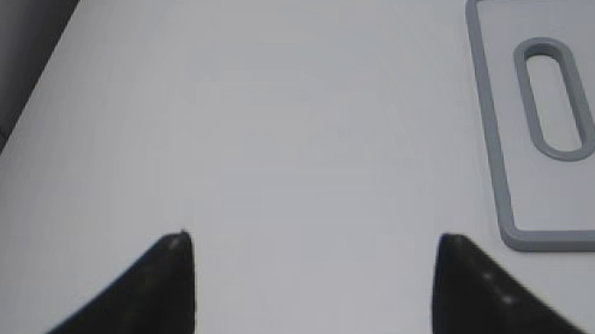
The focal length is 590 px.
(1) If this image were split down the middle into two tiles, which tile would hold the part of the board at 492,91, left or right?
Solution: right
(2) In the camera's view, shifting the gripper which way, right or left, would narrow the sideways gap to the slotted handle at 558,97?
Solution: right
